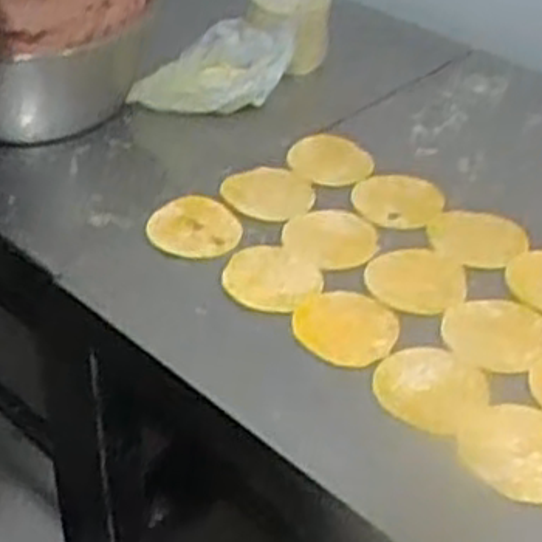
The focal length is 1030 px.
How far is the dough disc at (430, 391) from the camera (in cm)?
74.2
